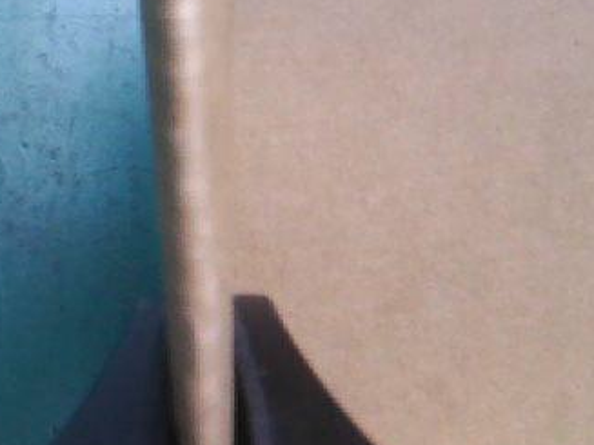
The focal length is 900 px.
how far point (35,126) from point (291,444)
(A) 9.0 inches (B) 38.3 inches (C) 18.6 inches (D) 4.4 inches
(A)
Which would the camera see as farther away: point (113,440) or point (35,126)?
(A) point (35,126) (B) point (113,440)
(A)
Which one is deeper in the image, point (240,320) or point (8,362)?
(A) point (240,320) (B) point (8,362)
(B)
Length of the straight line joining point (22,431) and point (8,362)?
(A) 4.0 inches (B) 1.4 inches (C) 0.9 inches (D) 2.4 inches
(C)
